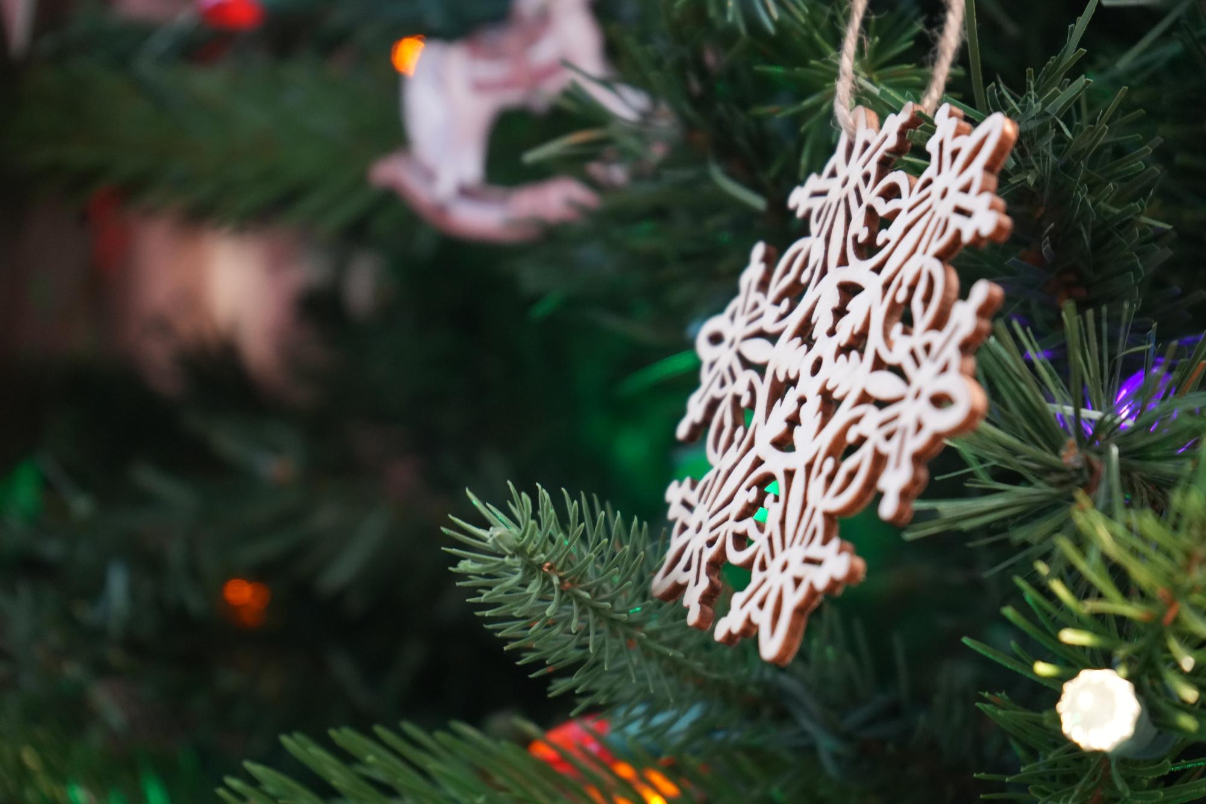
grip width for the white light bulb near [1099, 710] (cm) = 1
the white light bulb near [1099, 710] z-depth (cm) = 18
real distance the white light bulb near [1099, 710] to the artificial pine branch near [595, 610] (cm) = 7
